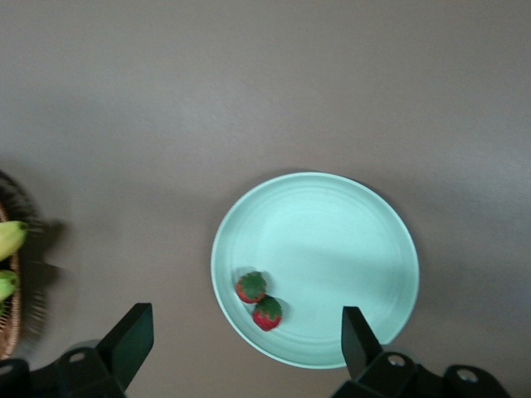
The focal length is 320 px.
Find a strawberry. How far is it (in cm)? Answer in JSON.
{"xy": [251, 283], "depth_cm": 32.2}
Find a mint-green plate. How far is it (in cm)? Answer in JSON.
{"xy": [330, 248], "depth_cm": 32.4}
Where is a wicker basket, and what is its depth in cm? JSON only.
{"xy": [8, 264], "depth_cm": 36.7}
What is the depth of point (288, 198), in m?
0.321
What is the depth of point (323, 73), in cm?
30.6
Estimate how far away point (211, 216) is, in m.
0.349
